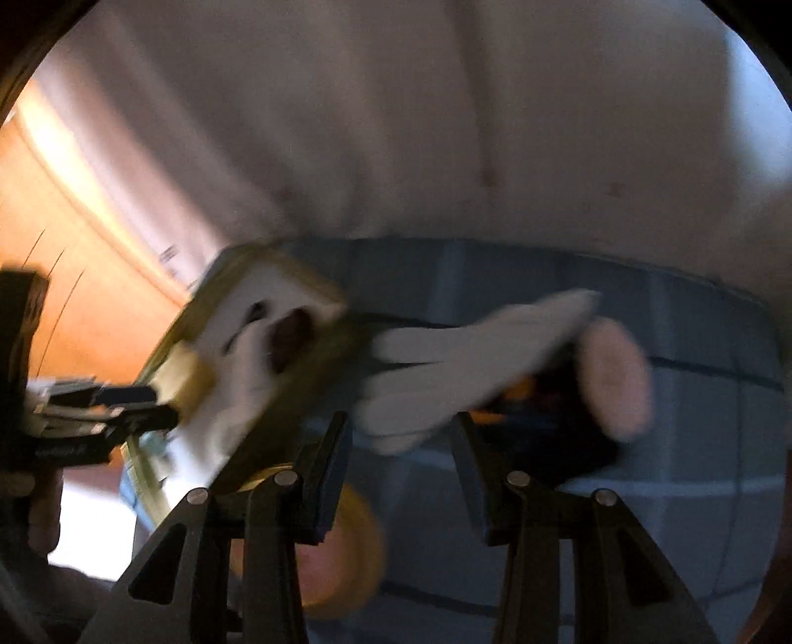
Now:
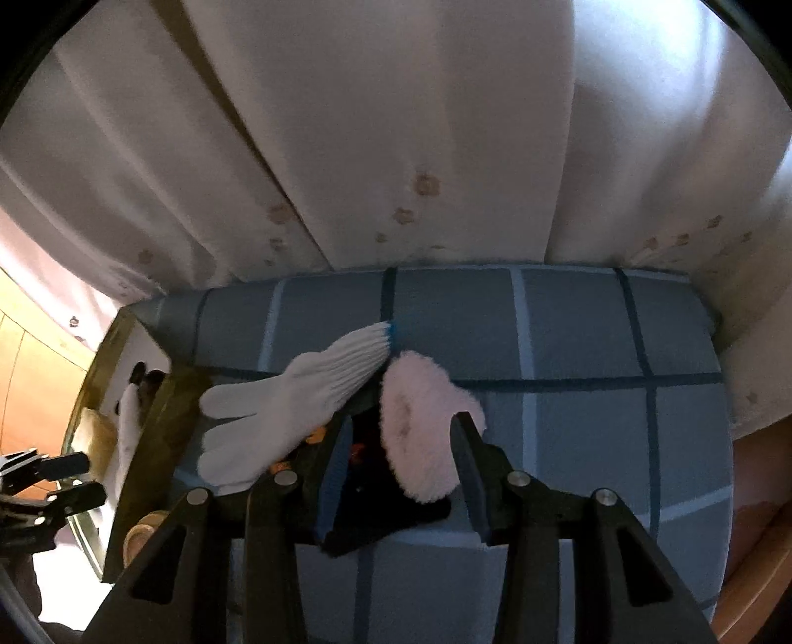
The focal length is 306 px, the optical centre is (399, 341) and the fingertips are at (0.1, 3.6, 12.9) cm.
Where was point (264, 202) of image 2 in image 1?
[473, 163]
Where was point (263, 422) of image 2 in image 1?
[458, 369]
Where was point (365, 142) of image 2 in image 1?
[587, 141]
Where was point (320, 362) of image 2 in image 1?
[534, 314]
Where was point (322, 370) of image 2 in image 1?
[536, 322]
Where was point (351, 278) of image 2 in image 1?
[522, 252]
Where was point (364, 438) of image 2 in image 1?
[559, 389]
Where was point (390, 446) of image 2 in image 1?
[597, 392]
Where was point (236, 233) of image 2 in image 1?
[427, 185]
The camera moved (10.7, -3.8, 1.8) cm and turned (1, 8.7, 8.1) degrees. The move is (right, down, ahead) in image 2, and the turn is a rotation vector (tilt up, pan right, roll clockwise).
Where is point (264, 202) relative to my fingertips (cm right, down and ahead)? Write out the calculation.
Same point in image 1: (473, 163)
Lens distortion: too large to triangulate
Depth ~ 19.4 cm
Right of the camera ~ -10.1 cm
Down from the camera ~ -10.3 cm
Offset = (right, down, depth) - fingertips = (-10.1, -10.3, 19.4) - (0.1, 3.6, 12.9) = (-10.2, -13.9, 6.5) cm
If I closed now, would that point be between the fingertips? no
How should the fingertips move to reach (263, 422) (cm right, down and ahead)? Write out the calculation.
Same point in image 1: (458, 369)
Lens distortion: too large to triangulate
Depth ~ 19.5 cm
Right of the camera ~ -9.6 cm
Down from the camera ~ 5.7 cm
Offset = (right, down, depth) - fingertips = (-9.6, 5.7, 19.5) - (0.1, 3.6, 12.9) = (-9.7, 2.1, 6.6) cm
If I closed now, would that point be between the fingertips? no
